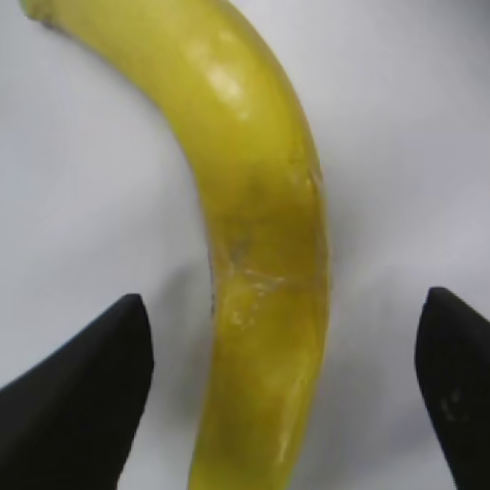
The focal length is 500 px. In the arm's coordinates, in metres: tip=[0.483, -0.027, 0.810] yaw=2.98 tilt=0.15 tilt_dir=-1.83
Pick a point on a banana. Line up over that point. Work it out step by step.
Banana: pixel (261, 237)
Going straight down, the gripper lands at: (287, 318)
Error right in the picture ≈ -0.006 m
Error up in the picture ≈ 0.020 m
Picture right, in the arm's axes = (cos(yaw), sin(yaw)) = (cos(2.98), sin(2.98)) = (-0.987, 0.161)
Picture up, in the arm's axes = (-sin(yaw), cos(yaw)) = (-0.161, -0.987)
Move = error right * picture right + error up * picture up = -0.006 * (-0.987, 0.161) + 0.020 * (-0.161, -0.987) = (0.003, -0.021) m
New position = tip + move = (0.483, -0.027) + (0.003, -0.021) = (0.486, -0.048) m
Length of the move = sqrt(0.003^2 + (-0.021)^2) = 0.021 m
Lined up before the move (within 0.02 m)? 0.021 >= 0.02, so no
